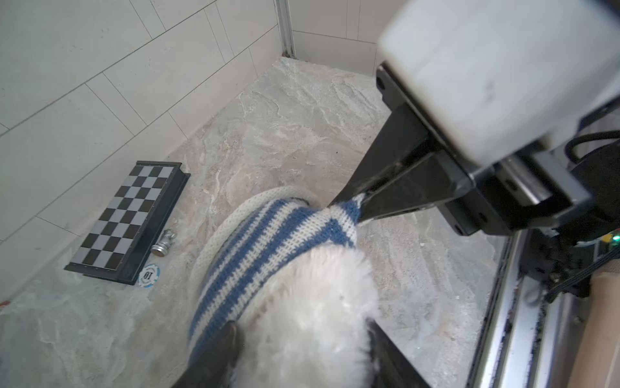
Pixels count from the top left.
Input: Where along the depth axis is the point at [283, 297], counting from the camera? Tell me briefly.
Output: 8.8 cm or so.
Input: As seen in the photo, which lies farther from the camera: the teddy bear at [312, 318] or the striped sweater at [268, 242]? Tell me briefly.
Output: Probably the striped sweater.
Input: Is the point at [226, 74] more distant from the camera than 40 cm? Answer yes or no.
Output: yes
Input: Measure the striped sweater at [268, 242] to the point at [226, 74], straight line. Tell me briefly.
Output: Close to 68.6 cm.
Input: Camera distance of the point at [420, 324]? Tell me briefly.
Output: About 31.0 cm from the camera.
Input: Who is nearer to the camera, the point at [242, 161] or the point at [255, 313]? Tell me briefly.
Output: The point at [255, 313] is closer.
Input: what is distance between the point at [283, 297] and the point at [255, 313]
Tell me briefly.
Output: I get 1.3 cm.
